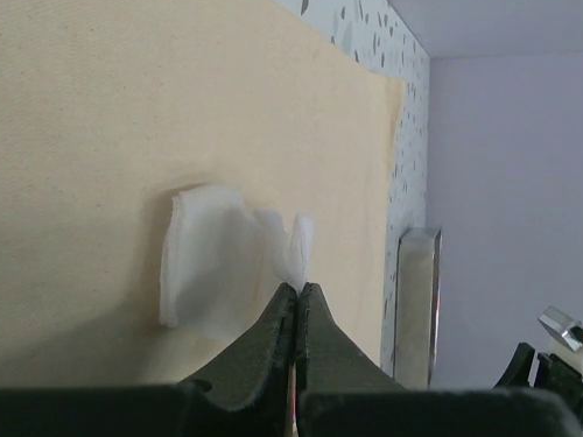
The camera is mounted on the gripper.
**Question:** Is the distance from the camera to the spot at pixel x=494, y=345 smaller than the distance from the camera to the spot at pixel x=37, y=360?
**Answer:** No.

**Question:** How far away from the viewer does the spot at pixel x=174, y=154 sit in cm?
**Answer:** 13.9 centimetres.

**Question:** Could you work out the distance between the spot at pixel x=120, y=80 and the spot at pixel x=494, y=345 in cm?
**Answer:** 98.1 centimetres.

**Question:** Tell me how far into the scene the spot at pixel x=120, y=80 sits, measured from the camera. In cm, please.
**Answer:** 11.8 centimetres.

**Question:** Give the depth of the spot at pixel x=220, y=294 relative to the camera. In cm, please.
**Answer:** 16.0 centimetres.

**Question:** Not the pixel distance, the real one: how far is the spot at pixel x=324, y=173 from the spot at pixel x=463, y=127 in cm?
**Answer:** 69.5 centimetres.

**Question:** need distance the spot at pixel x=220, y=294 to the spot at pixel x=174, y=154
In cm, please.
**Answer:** 5.1 centimetres.

